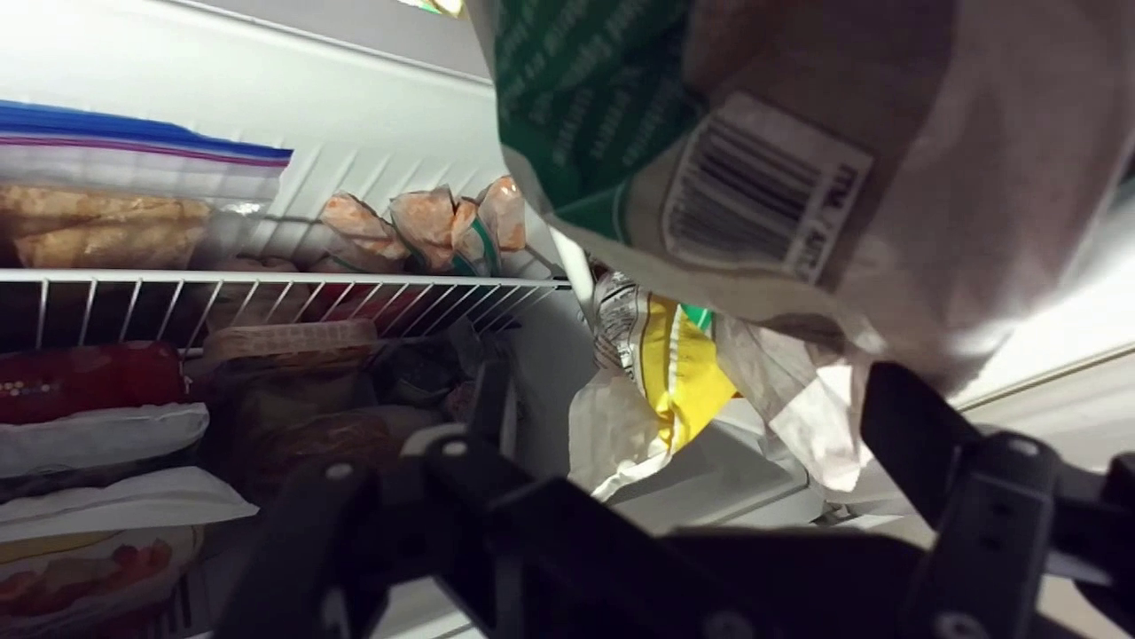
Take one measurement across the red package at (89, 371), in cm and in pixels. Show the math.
True size ≈ 5.3 cm
Endpoints: (87, 347), (93, 409)
Apparent size = √((93 − 87)² + (409 − 347)²) = 62 px
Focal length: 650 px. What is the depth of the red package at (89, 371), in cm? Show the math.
Distance from the camera = focal length × true size ÷ apparent size = 650 × 5.3 ÷ 62 = 55.6 cm
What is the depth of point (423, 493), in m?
0.111
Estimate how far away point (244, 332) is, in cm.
59.5
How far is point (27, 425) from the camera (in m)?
0.486
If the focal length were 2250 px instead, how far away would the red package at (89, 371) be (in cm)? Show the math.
Distance from the camera = focal length × true size ÷ apparent size = 2250 × 5.3 ÷ 62 = 192.3 cm
